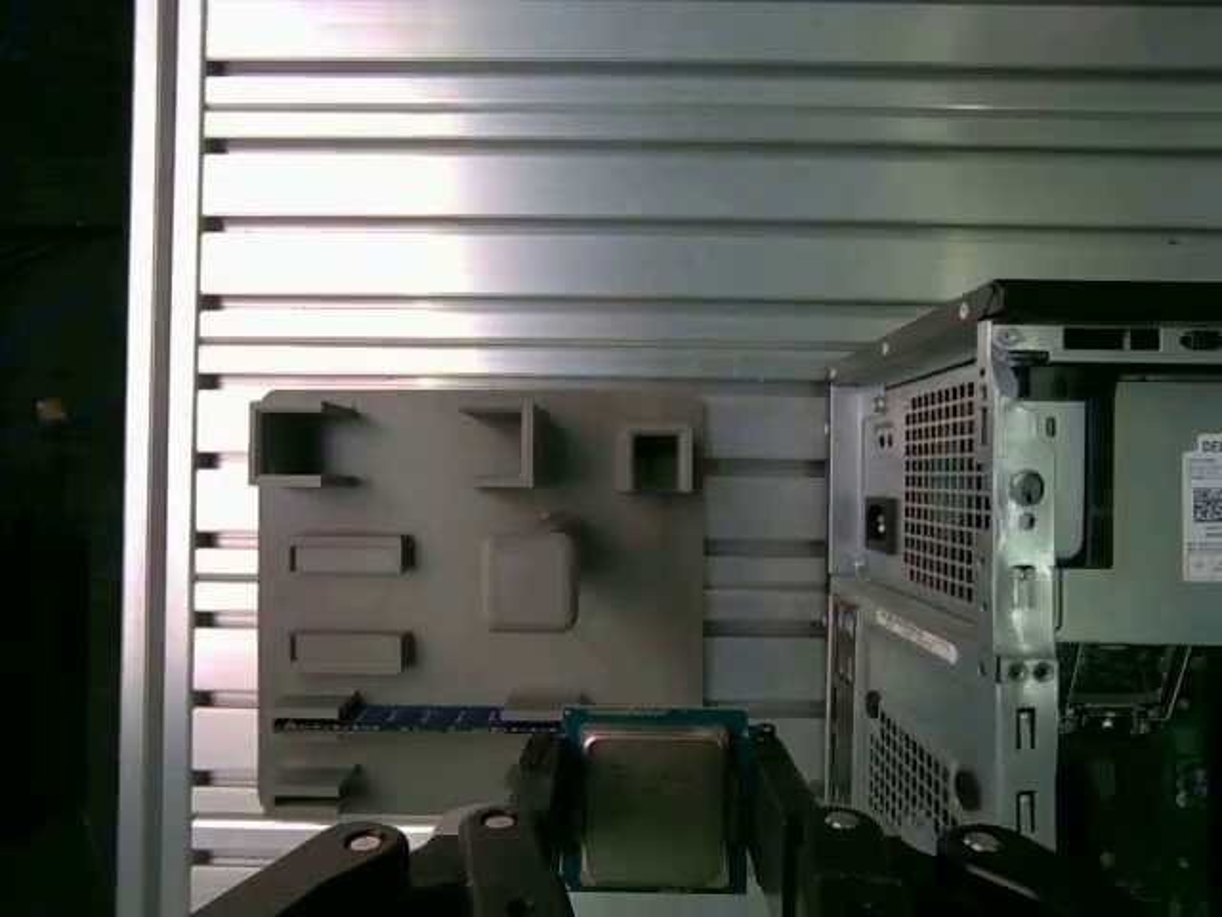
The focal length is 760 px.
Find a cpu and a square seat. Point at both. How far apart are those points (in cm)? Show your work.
Cpu: pixel (652, 801), depth ≈ 14.8 cm
Square seat: pixel (529, 579), depth ≈ 22.8 cm
Offset across the image ≈ 4.5 cm
Depth offset = 22.8 − 14.8 = 8.0 cm
Distance = √(offset across the image² + depth offset²) = √(4.5² + 8.0²) = 9.2 cm
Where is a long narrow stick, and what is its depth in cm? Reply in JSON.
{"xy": [413, 719], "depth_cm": 35.2}
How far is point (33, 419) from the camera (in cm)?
123.3
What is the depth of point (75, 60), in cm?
124.4
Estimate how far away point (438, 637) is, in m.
0.368
